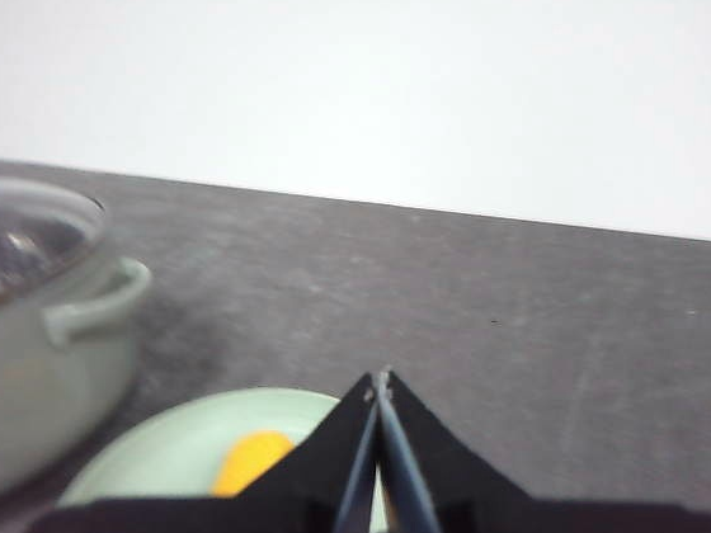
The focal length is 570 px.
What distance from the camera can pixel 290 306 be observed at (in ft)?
1.880

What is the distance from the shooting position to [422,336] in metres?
0.520

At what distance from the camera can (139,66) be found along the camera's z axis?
861 millimetres

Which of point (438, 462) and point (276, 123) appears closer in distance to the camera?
point (438, 462)

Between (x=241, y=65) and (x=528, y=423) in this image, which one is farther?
(x=241, y=65)

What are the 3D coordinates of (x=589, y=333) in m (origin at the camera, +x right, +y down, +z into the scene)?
(0.218, 0.062, 0.524)

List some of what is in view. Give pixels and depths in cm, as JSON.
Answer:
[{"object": "steamer", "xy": [27, 355], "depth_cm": 31.9}, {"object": "plate", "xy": [168, 449], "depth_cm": 37.8}, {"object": "corn", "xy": [253, 461], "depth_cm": 33.1}]

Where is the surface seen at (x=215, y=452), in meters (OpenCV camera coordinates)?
(-0.093, 0.124, 0.385)

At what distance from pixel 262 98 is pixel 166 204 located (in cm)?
20.5

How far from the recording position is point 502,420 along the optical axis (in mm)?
418

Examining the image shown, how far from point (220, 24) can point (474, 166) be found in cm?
39.6

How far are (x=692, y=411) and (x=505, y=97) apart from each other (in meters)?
0.444

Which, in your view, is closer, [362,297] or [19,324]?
[19,324]

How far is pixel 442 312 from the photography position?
0.561 m

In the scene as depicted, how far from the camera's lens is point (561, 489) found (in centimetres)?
36.0

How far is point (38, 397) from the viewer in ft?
1.083

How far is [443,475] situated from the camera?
0.275 ft

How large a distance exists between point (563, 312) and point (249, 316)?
30.7cm
